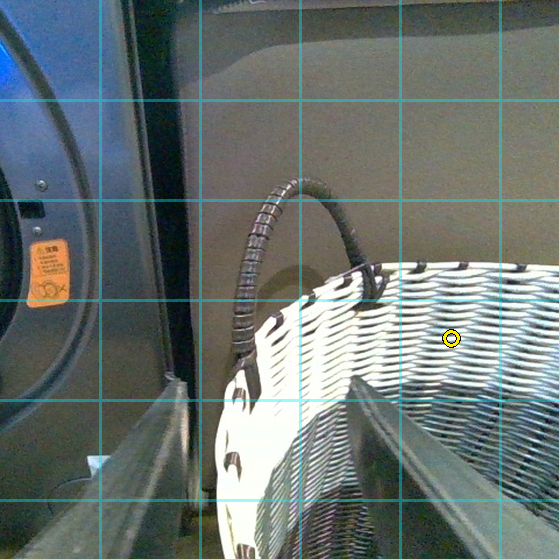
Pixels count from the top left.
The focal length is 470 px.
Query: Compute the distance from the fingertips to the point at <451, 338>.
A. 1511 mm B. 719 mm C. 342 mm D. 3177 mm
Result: C. 342 mm
